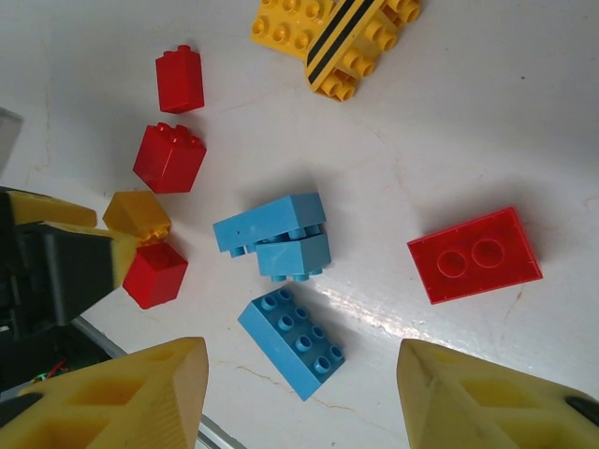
The left/right displacement of the yellow plate @ (290, 25) relative to the tool tip is 7mm to the left.
The approach depth from the fingertips to the yellow plate @ (290, 25) is about 160mm.
